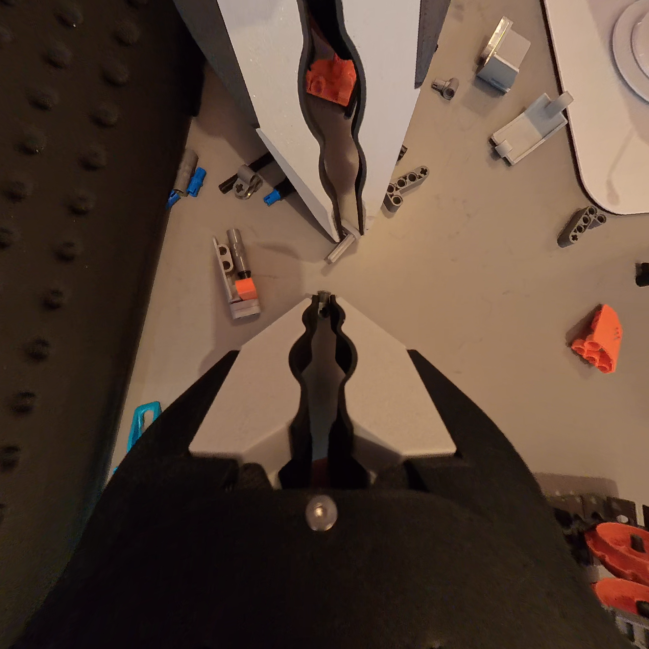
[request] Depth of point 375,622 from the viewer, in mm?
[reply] Roughly 38 mm from the viewpoint.
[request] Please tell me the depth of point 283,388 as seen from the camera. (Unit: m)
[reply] Approximately 0.079 m.
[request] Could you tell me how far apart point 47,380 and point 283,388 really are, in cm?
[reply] Approximately 11.2 cm.
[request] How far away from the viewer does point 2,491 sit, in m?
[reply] It's roughly 0.110 m from the lens.
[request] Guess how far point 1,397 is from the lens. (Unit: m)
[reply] 0.112 m.
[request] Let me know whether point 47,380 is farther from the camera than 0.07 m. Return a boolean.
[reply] True
